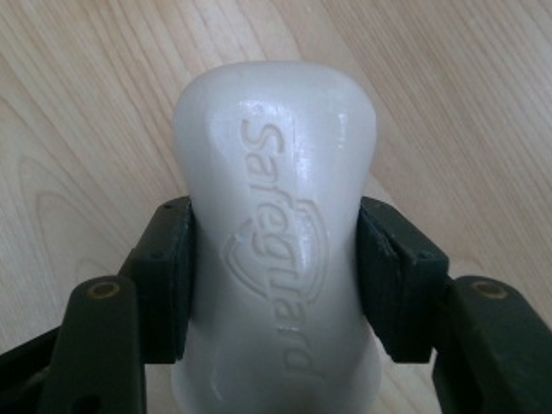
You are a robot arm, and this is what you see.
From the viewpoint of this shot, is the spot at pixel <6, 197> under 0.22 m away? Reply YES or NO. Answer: YES
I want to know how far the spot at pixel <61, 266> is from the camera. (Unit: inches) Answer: 5 in
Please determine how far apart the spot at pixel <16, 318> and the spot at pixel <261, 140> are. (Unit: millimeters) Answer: 117 mm
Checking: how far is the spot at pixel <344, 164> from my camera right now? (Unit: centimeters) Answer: 9 cm
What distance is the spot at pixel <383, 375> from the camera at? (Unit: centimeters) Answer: 14 cm
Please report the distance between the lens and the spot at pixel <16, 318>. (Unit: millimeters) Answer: 129 mm
